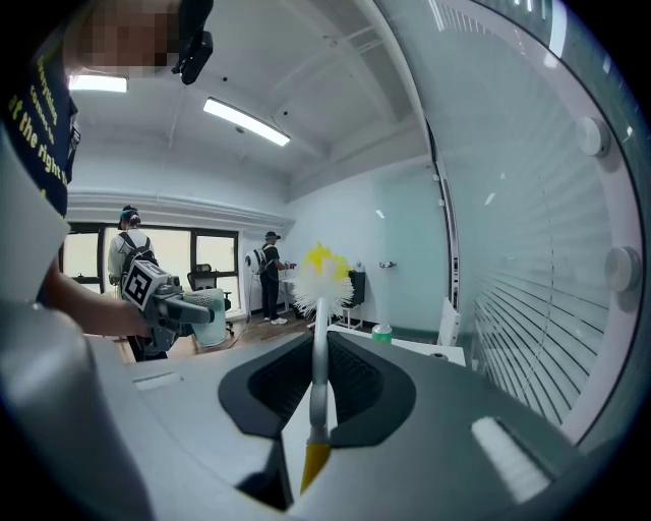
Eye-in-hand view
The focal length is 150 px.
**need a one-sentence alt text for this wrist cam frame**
A fisheye view of a gripper holding a white-and-yellow bristled brush in a bright room with people working in the background.

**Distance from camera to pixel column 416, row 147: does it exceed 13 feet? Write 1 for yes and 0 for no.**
0

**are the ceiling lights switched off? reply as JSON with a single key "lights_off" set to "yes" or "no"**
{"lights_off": "no"}

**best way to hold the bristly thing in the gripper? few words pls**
By the handle, keeping the bristles clear.

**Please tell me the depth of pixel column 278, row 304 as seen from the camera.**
Depth: 10.9 feet.

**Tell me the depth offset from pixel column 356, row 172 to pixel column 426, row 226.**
That's about -2.3 feet.

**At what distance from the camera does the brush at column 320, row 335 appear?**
Roughly 0.3 feet from the viewpoint.

